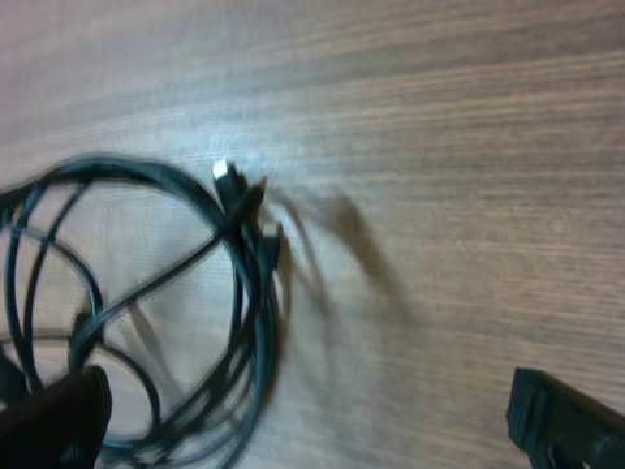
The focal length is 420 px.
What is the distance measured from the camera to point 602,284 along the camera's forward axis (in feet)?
0.46

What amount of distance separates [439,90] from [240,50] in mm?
102

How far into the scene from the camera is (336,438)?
175 mm

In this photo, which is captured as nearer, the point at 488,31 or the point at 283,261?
the point at 488,31

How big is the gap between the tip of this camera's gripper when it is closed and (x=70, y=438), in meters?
0.05

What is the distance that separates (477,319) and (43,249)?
0.832 feet

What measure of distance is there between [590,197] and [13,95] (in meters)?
0.34

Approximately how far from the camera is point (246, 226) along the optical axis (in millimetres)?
194

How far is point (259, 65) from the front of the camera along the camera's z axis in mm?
203

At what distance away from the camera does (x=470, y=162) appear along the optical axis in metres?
0.16

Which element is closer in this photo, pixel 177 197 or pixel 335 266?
pixel 335 266

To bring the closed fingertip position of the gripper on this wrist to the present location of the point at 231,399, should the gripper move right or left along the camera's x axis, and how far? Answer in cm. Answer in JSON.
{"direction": "left", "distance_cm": 3.9}

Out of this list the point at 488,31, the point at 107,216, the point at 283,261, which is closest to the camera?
the point at 488,31

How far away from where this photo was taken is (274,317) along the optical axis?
0.19 meters

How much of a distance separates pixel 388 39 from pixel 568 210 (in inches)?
3.85

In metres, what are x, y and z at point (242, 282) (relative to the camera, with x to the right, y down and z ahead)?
(-0.032, 0.022, 0.195)

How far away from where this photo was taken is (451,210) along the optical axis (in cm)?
16.1

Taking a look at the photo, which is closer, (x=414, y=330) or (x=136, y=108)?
(x=414, y=330)

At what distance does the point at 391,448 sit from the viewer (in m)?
0.17

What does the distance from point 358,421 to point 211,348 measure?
0.08 metres

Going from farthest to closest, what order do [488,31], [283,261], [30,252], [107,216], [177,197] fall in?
[30,252], [107,216], [177,197], [283,261], [488,31]

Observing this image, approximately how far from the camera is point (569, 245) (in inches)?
5.67

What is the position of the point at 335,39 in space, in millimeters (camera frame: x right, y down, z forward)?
(10, -86, 187)

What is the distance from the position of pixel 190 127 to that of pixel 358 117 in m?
0.09

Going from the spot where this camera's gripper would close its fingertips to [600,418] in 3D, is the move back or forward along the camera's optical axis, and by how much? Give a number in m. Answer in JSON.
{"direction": "back", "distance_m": 0.026}

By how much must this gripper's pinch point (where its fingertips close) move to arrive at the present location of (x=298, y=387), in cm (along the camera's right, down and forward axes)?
(-0.7, 3.2, 8.9)

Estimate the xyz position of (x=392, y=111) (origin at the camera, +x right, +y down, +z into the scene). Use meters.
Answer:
(0.033, -0.051, 0.174)
